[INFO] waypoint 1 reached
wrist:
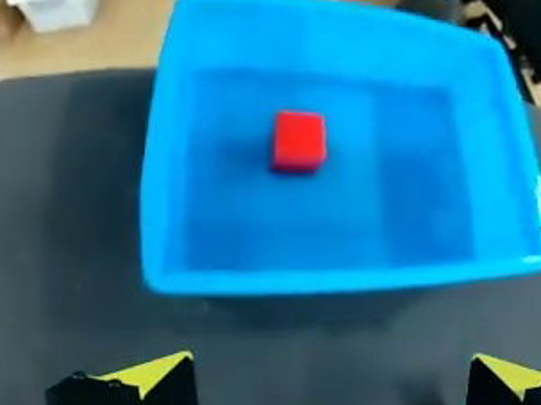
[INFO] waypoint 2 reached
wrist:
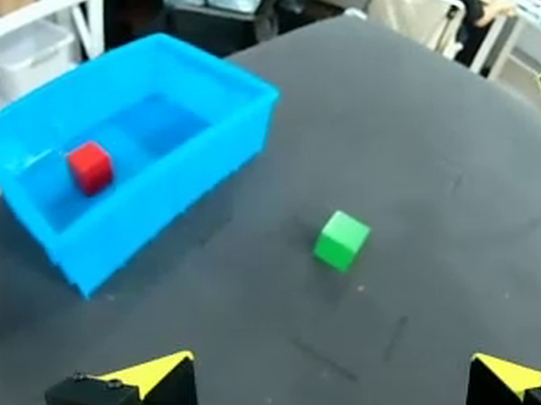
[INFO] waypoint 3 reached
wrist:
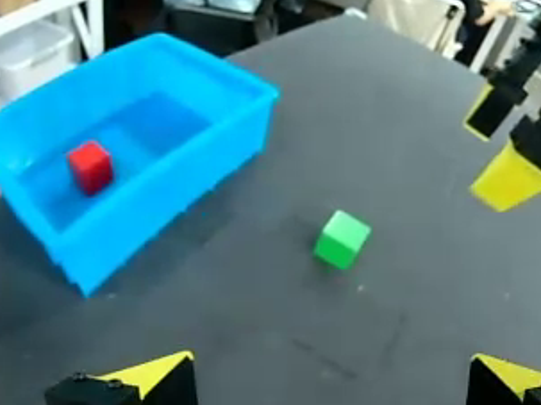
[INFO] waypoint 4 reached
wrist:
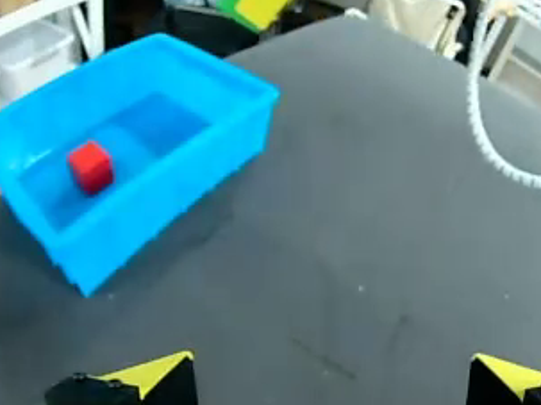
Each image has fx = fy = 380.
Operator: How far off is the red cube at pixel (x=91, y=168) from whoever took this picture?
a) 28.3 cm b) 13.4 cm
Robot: a
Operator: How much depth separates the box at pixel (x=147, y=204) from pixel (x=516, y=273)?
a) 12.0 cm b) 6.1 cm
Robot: b
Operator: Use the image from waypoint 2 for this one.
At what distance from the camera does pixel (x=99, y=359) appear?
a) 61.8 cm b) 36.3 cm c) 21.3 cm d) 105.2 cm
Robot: c
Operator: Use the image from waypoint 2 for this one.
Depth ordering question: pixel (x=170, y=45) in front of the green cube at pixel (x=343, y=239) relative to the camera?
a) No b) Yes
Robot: a
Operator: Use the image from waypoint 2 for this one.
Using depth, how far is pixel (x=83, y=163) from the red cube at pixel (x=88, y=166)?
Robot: 0.7 cm.
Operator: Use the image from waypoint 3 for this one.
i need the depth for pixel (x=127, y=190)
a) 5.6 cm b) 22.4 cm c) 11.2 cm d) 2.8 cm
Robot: b
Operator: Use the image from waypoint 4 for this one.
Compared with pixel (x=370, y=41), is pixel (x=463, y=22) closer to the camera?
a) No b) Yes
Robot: a
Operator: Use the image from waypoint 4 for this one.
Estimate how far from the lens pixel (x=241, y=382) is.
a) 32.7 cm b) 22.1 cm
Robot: b
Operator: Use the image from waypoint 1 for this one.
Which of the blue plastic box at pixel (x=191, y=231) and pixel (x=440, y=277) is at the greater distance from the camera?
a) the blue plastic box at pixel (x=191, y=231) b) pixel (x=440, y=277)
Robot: a
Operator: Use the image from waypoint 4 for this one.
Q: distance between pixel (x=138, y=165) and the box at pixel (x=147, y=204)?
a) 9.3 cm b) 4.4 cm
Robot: a
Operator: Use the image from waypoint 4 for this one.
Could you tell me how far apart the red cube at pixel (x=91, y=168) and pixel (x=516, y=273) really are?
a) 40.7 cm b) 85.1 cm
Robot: a
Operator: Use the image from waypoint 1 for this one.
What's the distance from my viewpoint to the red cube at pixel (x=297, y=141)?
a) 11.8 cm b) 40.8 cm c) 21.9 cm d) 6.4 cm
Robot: c
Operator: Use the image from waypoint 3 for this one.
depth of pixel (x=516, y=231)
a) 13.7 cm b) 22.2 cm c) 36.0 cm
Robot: c
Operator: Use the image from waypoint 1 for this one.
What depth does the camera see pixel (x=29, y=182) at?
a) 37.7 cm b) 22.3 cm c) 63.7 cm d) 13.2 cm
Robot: b
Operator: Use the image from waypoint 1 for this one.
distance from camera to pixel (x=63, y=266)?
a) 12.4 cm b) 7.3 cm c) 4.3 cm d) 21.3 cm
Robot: d
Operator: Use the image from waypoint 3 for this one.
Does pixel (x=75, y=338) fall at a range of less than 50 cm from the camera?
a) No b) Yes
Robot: b
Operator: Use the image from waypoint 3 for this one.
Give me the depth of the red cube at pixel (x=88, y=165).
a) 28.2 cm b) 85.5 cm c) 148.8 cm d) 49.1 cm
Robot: a
